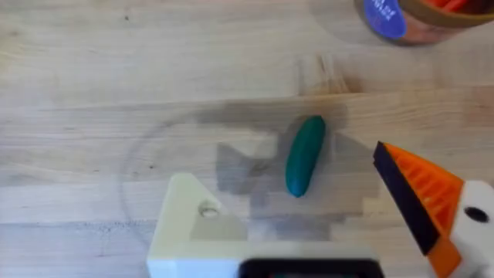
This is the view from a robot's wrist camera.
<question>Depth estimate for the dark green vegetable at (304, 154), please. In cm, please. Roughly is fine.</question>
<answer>approximately 29 cm</answer>
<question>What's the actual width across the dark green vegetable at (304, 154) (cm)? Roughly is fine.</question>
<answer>approximately 3 cm</answer>
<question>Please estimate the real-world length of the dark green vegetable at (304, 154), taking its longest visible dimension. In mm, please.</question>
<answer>approximately 89 mm</answer>
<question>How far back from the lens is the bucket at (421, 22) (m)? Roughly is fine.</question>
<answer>approximately 0.25 m</answer>
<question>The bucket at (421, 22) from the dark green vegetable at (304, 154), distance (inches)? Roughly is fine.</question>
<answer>approximately 6 in</answer>
